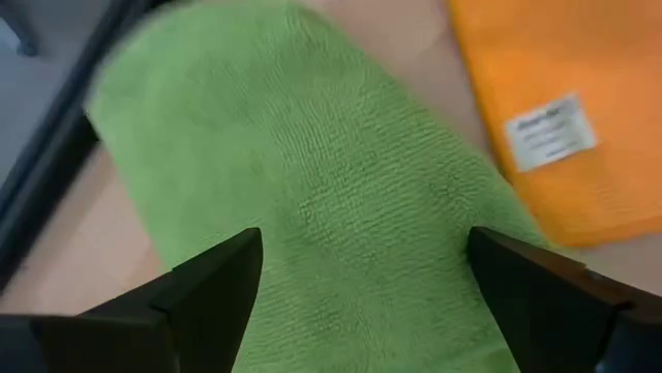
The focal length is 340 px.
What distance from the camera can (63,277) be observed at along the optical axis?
207 millimetres

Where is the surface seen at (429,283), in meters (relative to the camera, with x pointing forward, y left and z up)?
(0.115, -0.033, -0.032)

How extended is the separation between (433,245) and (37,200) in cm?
22.8

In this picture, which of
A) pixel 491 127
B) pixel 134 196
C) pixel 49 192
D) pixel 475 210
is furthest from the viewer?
pixel 49 192

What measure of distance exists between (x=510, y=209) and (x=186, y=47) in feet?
0.48

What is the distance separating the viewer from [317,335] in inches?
4.93

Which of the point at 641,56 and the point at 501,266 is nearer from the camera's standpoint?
the point at 501,266

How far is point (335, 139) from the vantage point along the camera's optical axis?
0.405 feet

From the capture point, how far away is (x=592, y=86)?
0.12m

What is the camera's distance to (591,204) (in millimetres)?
121

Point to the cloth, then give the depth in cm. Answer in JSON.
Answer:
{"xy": [341, 177], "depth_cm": 12.3}

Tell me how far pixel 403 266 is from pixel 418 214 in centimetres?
1.9

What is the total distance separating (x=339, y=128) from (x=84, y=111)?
0.494 ft

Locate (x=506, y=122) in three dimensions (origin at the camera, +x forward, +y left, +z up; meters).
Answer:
(0.130, -0.068, 0.026)

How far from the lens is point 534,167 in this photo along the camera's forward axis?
12.7 cm

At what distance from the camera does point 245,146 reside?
137 mm

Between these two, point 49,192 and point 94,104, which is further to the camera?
point 49,192

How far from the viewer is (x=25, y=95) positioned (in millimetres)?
215
